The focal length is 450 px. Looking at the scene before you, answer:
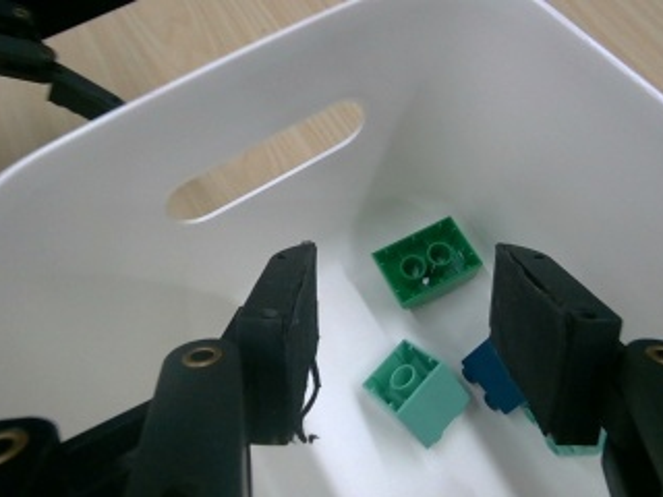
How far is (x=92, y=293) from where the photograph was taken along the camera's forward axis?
0.162 meters

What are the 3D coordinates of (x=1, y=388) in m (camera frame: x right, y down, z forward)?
(-0.080, 0.034, 0.115)

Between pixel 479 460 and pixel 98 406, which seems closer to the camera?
pixel 98 406

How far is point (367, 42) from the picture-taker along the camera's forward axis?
5.83 inches

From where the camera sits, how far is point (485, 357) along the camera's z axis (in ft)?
0.683

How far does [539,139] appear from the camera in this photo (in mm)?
155

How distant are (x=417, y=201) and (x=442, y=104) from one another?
0.076 m

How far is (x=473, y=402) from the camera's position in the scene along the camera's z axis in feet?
0.716

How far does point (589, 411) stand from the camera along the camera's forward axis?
71 millimetres

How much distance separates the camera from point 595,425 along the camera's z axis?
2.80 inches

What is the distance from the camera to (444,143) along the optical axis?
200mm

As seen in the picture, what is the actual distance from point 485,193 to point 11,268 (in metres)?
0.180

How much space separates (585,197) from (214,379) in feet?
0.467

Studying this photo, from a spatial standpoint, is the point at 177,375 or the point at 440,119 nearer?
the point at 177,375

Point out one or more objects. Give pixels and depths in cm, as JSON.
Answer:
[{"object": "light teal brick", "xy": [417, 390], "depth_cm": 19.7}, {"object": "dark green brick", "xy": [425, 259], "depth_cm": 22.8}, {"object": "dark blue brick", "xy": [489, 379], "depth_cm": 20.7}]

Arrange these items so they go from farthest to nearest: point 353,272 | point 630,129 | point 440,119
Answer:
point 353,272, point 440,119, point 630,129

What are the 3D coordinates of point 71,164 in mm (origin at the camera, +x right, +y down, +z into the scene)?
(-72, -23, 130)

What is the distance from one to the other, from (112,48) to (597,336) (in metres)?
0.389
